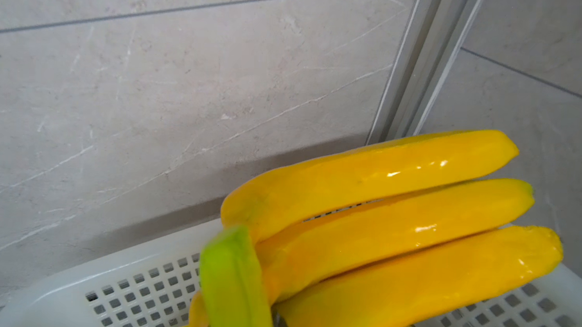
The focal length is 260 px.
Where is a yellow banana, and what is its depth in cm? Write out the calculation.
Position in the image: (442, 160)
Opposite edges: (359, 148), (374, 199)
Size in the image = √((374 − 359)² + (199 − 148)²) = 53 px
Actual size ≈ 2.4 cm
Distance from the camera = focal length × actual size / size in the image = 260 × 2.4 / 53 = 11.8 cm
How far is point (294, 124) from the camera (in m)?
0.267
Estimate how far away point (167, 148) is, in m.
0.232
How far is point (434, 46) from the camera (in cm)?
25.2
